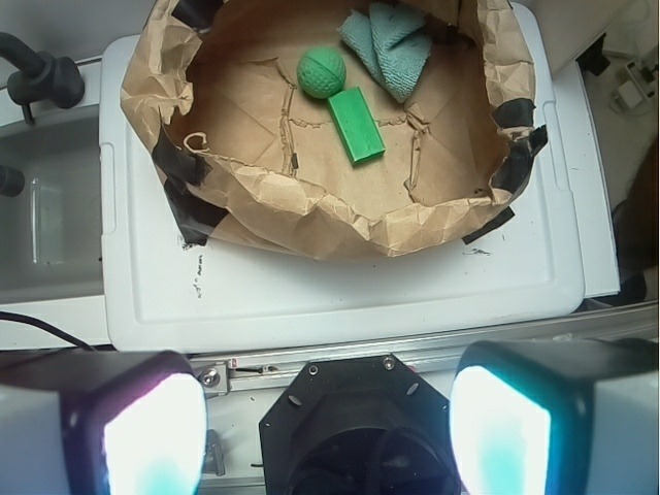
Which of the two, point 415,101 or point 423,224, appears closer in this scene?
point 423,224

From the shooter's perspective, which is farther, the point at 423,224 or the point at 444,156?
the point at 444,156

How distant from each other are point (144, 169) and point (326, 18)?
0.225 metres

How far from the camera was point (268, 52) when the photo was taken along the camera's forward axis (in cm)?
31.5

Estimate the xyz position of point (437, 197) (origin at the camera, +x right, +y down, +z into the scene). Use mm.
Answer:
(112, -50, 304)

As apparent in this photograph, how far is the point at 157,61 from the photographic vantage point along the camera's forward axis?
198mm

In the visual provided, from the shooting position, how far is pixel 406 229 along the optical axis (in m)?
0.203

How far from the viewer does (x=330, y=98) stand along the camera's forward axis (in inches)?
11.99

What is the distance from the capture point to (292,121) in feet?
1.030

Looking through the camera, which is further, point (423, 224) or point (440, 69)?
point (440, 69)

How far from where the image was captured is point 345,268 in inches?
12.47

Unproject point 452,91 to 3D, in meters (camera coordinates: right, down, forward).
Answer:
(0.126, -0.146, 0.300)

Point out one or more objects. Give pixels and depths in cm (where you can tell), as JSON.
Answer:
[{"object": "black base plate", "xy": [356, 427]}, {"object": "green block", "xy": [357, 124], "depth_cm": 30.2}, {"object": "cloth", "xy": [388, 47]}]

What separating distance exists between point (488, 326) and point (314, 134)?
243mm

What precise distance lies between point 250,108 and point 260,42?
0.065 metres

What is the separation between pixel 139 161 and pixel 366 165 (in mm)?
218

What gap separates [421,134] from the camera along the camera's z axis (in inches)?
12.29

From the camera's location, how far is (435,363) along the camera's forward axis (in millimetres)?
309
